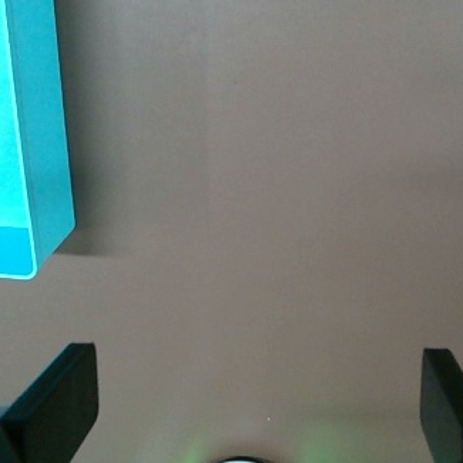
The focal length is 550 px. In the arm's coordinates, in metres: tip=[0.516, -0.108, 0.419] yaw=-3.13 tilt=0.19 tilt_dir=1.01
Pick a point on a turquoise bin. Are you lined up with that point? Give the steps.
Turquoise bin: at (33, 108)
Where the gripper would land: (326, 130)
Gap right in the image ≈ -0.277 m
Gap up in the image ≈ 0.034 m
Image right, in the arm's axes = (cos(yaw), sin(yaw)) = (cos(-3.13), sin(-3.13)) = (-1.000, -0.012)
Image up, in the arm's axes = (-sin(yaw), cos(yaw)) = (0.012, -1.000)
Move = gap right × image right + gap up × image up = -0.277 × (-1.000, -0.012) + 0.034 × (0.012, -1.000) = (0.277, -0.031) m
New position = tip + move = (0.516, -0.108) + (0.277, -0.031) = (0.793, -0.139) m
Length of the move = √(0.277² + (-0.031)²) = 0.279 m
Lined up (within 0.02 m)? 0.279 ≥ 0.02, so no
